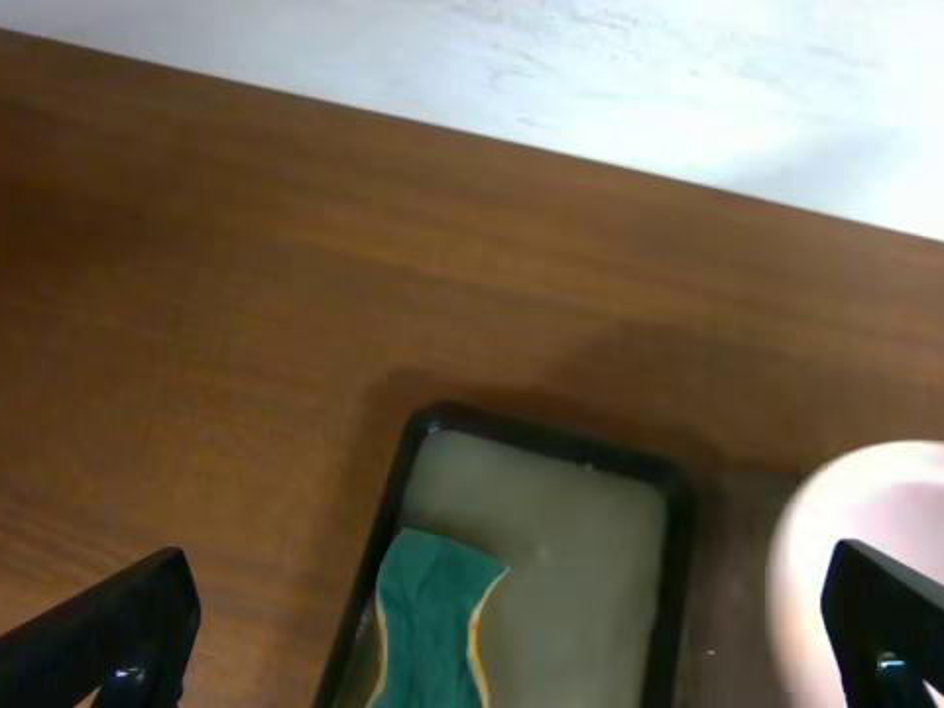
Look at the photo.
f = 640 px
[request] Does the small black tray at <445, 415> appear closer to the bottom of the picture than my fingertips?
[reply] no
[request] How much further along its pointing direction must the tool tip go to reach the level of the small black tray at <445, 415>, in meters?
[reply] approximately 0.30 m
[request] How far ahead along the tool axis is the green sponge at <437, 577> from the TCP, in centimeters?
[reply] approximately 20 cm
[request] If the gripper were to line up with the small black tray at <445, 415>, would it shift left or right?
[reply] left
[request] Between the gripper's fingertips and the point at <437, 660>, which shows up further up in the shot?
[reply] the gripper's fingertips
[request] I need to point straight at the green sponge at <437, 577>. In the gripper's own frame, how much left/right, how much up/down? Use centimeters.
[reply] left by 4 cm and down by 20 cm
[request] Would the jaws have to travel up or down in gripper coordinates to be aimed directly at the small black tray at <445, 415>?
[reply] down
